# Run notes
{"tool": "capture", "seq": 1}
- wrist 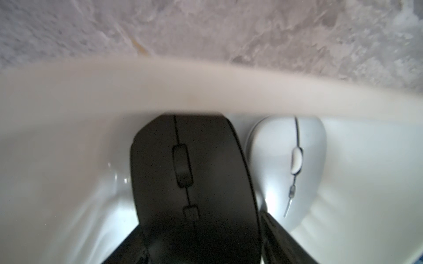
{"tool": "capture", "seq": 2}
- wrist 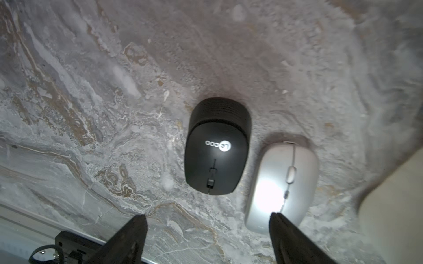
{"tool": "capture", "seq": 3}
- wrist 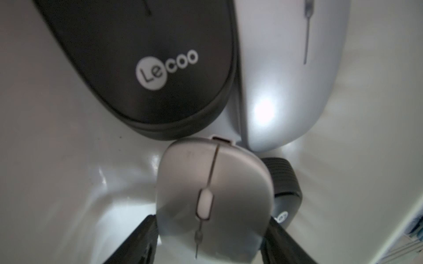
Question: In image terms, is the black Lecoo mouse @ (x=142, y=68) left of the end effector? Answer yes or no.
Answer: yes

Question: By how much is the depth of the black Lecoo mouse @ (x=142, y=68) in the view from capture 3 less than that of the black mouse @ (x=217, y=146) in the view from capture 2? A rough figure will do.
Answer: 7 centimetres

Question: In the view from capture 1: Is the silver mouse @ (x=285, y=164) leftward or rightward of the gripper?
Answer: right

